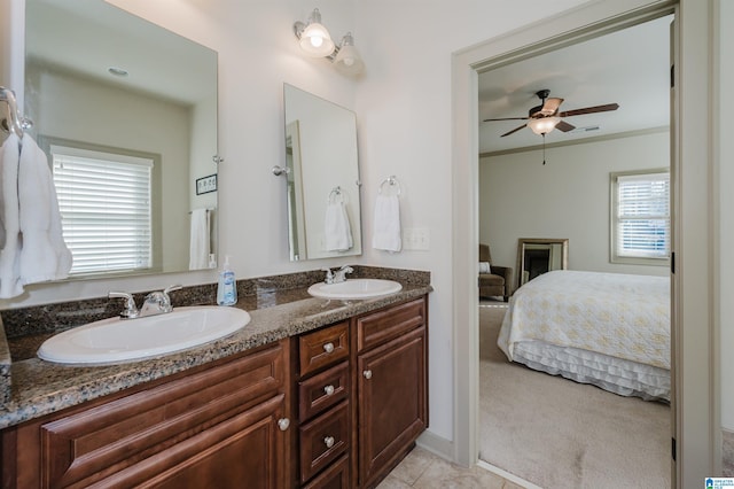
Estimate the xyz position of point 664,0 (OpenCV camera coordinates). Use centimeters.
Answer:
(112, -92, 119)

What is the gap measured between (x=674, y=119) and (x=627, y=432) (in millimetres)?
1822

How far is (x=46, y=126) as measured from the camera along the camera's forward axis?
1043 mm

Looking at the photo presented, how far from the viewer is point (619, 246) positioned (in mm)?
4742

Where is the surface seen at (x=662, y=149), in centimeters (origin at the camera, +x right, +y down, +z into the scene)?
(411, -132, 441)

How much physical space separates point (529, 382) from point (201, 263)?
101 inches

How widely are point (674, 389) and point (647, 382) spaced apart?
4.31 ft

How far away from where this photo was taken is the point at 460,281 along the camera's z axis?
1.68 meters

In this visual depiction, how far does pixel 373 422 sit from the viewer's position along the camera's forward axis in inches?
56.4

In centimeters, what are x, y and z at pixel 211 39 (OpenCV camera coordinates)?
(-71, -93, 144)

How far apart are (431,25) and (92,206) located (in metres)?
1.85

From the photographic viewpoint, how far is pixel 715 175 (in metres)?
1.12

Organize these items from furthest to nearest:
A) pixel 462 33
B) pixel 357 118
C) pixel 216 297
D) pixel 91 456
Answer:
pixel 357 118, pixel 462 33, pixel 216 297, pixel 91 456

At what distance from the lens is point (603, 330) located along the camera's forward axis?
7.79ft

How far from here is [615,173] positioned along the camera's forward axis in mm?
4746

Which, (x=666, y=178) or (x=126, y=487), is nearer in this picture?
(x=126, y=487)

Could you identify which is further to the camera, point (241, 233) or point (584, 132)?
point (584, 132)

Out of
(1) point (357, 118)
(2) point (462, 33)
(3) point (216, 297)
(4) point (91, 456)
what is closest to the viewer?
(4) point (91, 456)

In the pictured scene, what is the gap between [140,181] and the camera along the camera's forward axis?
1.25 meters

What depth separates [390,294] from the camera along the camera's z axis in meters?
1.54

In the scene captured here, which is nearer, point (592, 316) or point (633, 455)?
point (633, 455)

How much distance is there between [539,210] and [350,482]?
5314 mm

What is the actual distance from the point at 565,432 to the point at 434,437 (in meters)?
0.86
